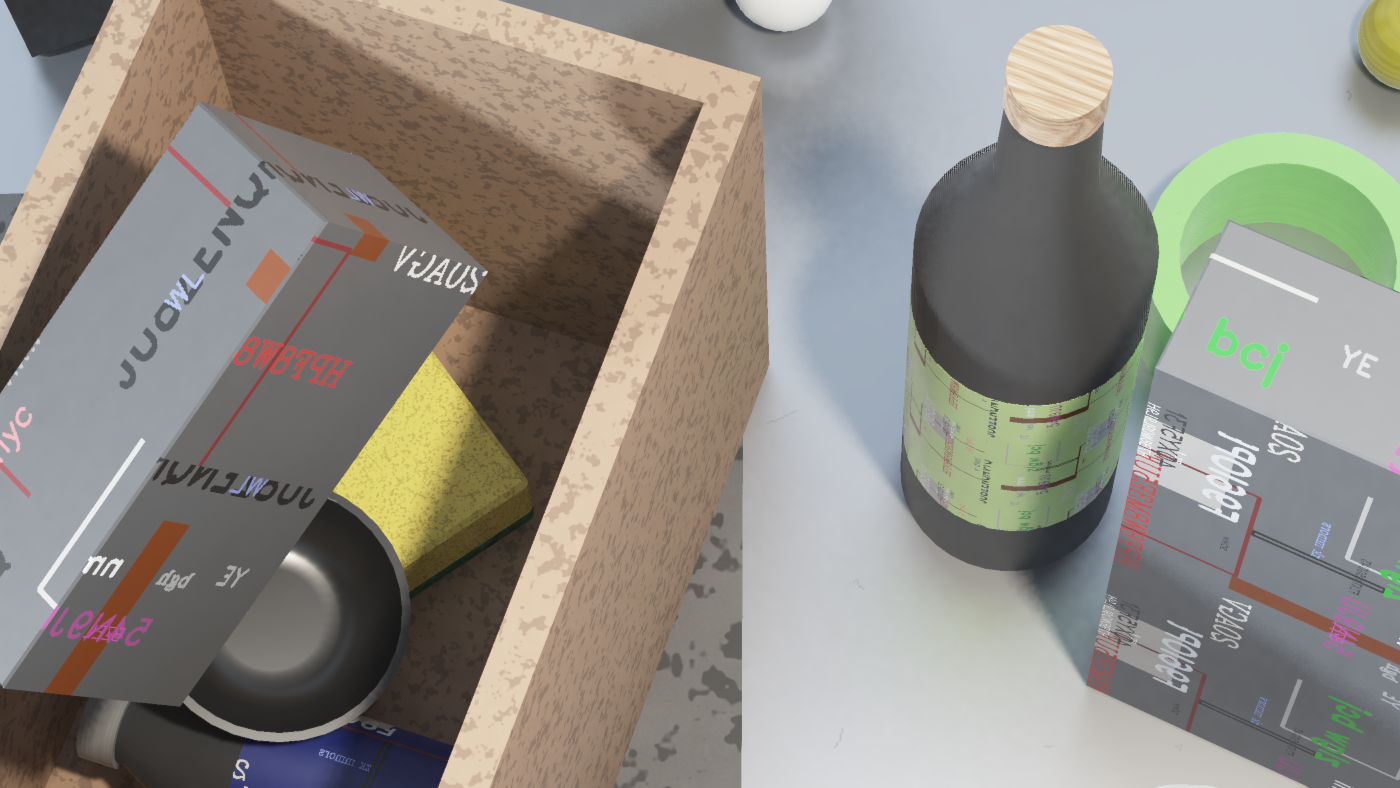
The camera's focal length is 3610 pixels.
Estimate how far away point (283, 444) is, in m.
1.047
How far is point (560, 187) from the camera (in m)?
1.197
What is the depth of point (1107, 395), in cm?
115.3
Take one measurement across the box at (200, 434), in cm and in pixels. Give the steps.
Actual span ~ 10.1 cm
Endpoints: (46, 326), (314, 515)
Span in pixels = sqrt((314 - 46)**2 + (515 - 326)**2) = 328 px
